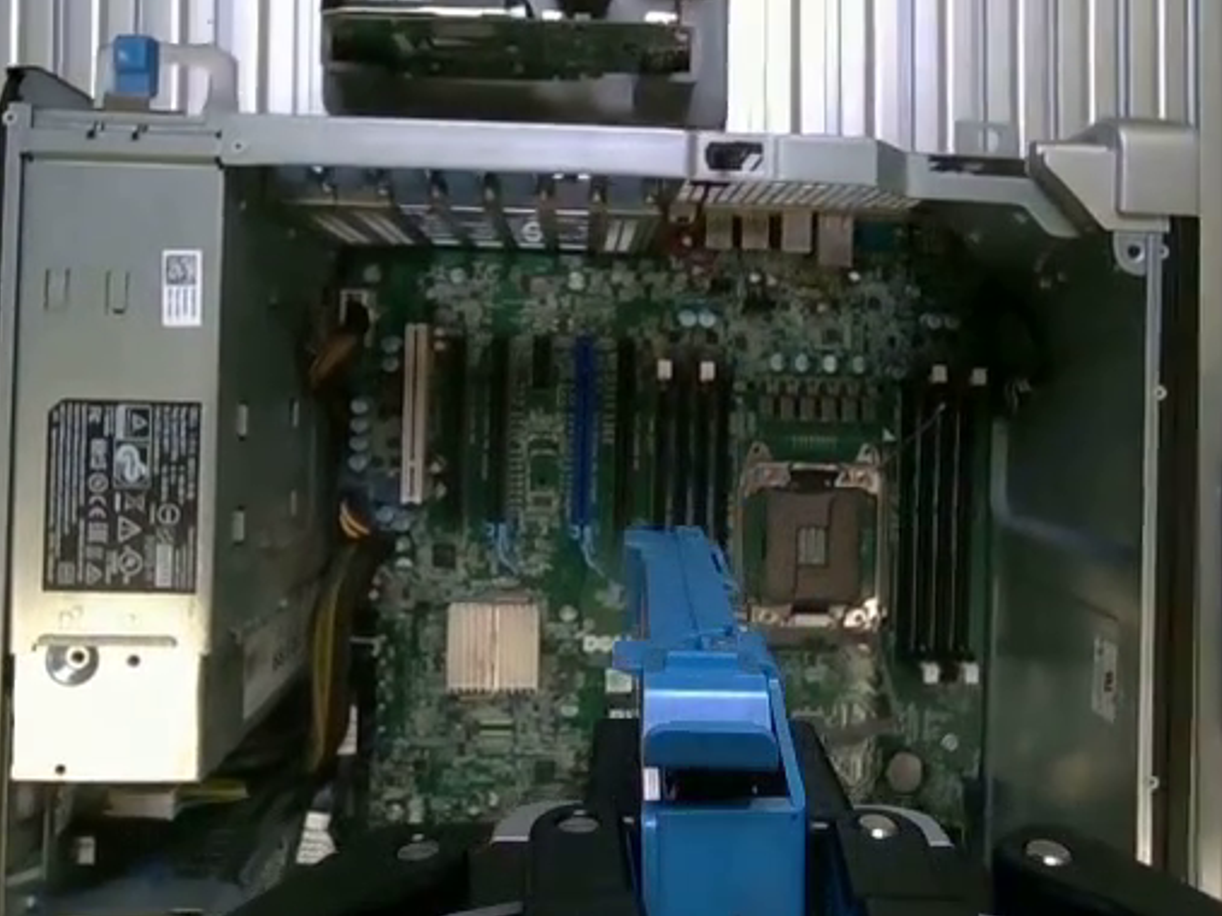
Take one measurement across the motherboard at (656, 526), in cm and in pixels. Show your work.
Physical size ≈ 30.9 cm
Edges: (345, 524), (976, 529)
Apparent size = √((976 - 345)² + (529 - 524)²) = 631 px
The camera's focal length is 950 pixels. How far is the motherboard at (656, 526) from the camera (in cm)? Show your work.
Depth = focal length × physical size / apparent size = 950 × 30.9 / 631 = 46.5 cm
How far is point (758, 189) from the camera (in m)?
0.348
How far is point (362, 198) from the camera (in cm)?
36.0
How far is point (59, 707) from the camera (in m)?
0.315
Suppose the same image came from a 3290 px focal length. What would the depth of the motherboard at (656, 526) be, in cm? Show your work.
Depth = focal length × physical size / apparent size = 3290 × 30.9 / 631 = 161.1 cm
